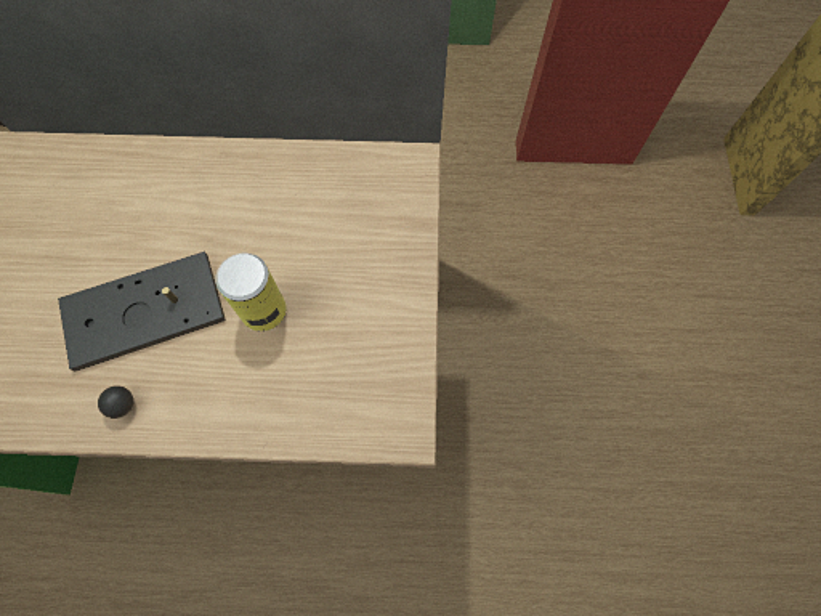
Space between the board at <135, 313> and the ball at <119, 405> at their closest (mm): 50
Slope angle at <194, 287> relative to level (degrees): 0
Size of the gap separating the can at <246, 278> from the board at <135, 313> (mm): 22
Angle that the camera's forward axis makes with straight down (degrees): 22
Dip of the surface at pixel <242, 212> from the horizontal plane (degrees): 0
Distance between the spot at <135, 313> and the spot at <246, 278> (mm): 218
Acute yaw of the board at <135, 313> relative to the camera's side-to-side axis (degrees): 21
